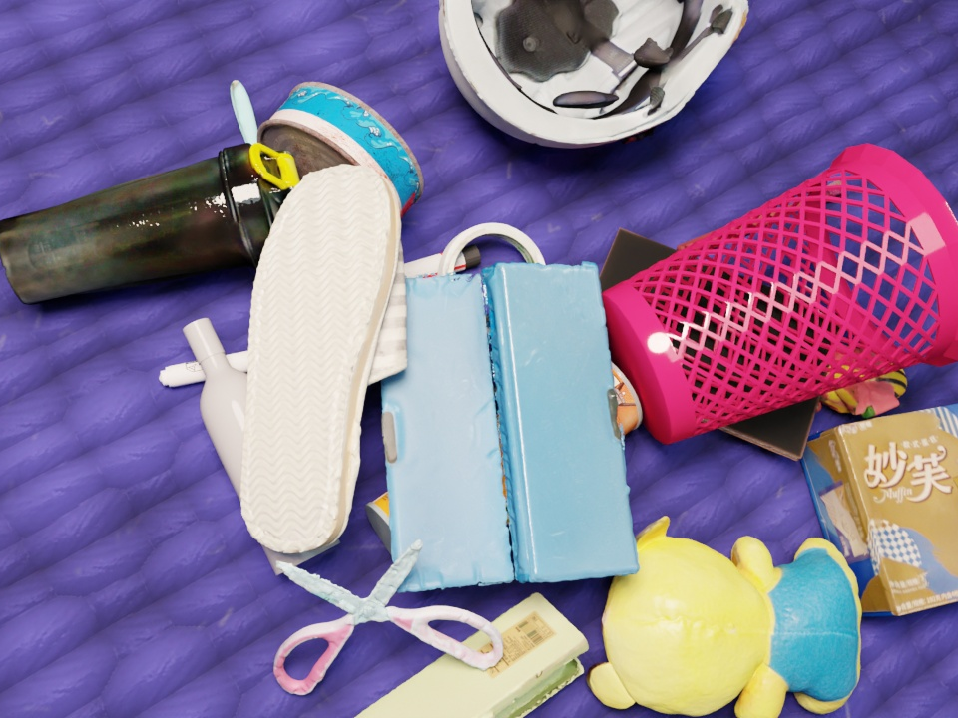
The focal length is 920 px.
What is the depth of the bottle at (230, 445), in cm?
68.0
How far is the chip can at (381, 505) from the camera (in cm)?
70.6
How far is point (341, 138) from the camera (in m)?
0.700
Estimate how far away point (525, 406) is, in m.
0.627
